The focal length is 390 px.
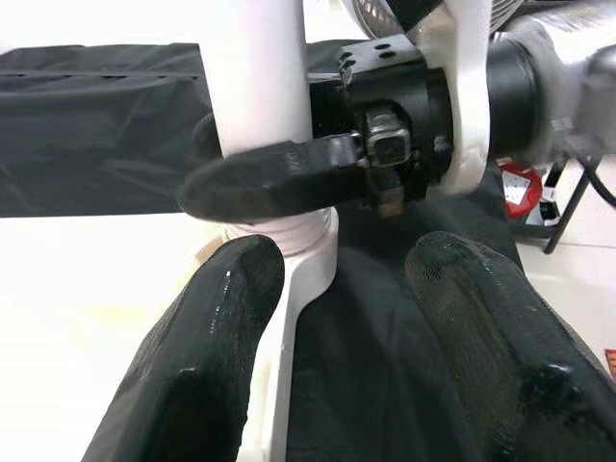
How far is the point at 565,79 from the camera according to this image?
0.130 m

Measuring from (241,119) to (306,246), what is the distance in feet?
0.207

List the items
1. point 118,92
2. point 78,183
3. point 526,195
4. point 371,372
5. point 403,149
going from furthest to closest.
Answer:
point 526,195
point 118,92
point 78,183
point 371,372
point 403,149

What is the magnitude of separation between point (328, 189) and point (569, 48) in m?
0.094

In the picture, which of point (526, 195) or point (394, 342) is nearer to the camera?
point (394, 342)

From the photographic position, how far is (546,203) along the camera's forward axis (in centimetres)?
105.1

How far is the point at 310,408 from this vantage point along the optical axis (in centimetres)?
15.4

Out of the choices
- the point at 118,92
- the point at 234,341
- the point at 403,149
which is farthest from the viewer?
the point at 118,92

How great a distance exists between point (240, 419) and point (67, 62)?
57.7 cm

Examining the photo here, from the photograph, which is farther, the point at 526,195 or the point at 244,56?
the point at 526,195

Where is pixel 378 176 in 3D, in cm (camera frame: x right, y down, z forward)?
(2.2, -1.7, 12.9)

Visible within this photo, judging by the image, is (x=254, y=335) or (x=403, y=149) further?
(x=403, y=149)

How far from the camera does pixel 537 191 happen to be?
40.21 inches

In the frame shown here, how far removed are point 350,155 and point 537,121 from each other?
0.241 ft

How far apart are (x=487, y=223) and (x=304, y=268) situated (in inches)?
4.82

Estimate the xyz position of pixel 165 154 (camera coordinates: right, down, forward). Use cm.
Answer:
(-11.8, -5.8, 30.5)

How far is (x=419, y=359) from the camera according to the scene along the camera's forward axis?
16.3 cm

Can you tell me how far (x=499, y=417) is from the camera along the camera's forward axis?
61mm

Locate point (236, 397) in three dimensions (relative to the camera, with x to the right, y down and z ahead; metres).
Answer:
(-0.013, 0.028, 0.063)

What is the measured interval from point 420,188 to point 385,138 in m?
0.030

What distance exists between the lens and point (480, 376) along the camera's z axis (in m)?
0.064

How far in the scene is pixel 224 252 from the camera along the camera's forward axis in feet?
0.289

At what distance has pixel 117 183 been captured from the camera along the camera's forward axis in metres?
0.276
